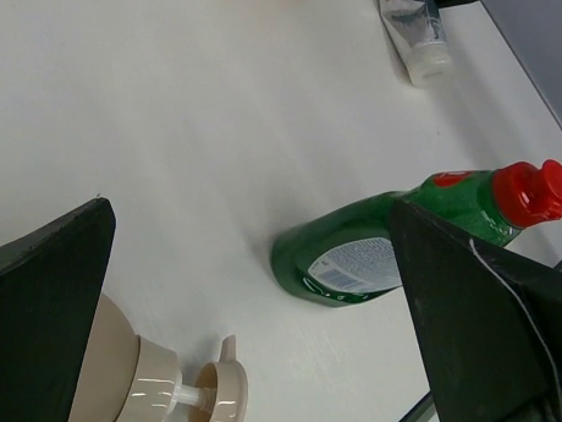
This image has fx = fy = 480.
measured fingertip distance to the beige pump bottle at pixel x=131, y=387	144 mm.
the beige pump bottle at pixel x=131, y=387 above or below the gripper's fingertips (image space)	Below.
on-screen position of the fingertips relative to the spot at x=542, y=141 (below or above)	Below.
